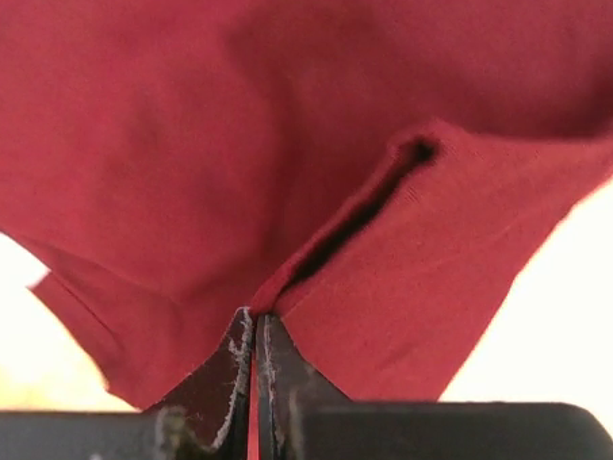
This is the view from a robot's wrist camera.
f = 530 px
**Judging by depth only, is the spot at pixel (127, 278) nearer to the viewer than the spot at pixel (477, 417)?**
No.

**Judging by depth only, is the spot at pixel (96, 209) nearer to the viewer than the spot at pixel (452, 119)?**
No.

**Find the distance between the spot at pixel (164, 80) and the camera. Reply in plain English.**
Roughly 24.1 cm.

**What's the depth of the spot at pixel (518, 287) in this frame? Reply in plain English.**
Depth: 24.6 cm.

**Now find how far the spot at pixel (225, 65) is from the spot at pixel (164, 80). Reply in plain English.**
They're about 3.0 cm apart.

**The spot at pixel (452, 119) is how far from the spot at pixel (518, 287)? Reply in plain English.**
Close to 8.2 cm.

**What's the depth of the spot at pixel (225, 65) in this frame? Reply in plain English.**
It's about 23.5 cm away.

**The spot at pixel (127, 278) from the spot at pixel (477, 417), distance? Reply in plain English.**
The distance is about 26.8 cm.

